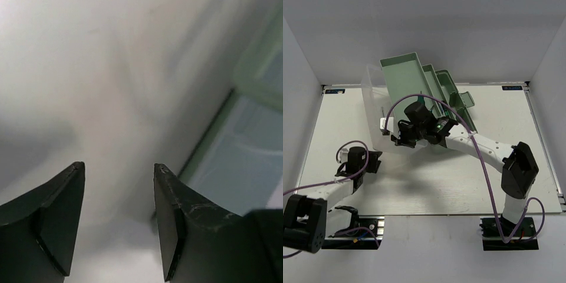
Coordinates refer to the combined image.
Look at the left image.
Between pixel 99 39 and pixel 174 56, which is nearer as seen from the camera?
pixel 99 39

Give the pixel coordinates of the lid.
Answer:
(280, 150)

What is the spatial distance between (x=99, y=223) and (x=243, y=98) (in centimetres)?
23.3

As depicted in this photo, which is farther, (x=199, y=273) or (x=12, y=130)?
(x=12, y=130)

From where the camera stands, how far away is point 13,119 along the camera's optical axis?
12.0 cm

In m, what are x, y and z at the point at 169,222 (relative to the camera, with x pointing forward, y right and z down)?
(0.091, 0.010, 0.028)

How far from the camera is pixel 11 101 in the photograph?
0.379 ft

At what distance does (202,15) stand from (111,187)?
0.164 m

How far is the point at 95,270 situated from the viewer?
0.931ft

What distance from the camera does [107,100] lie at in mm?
170

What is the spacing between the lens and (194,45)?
0.233 metres

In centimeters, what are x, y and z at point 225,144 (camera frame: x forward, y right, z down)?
(32.5, 10.2, 0.3)

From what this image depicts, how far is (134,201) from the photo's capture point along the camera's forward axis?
28.2 centimetres

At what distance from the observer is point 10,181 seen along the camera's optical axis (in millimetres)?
135

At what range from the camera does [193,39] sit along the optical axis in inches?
8.87

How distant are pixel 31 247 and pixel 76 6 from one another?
0.345 ft

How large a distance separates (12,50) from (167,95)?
0.483 ft
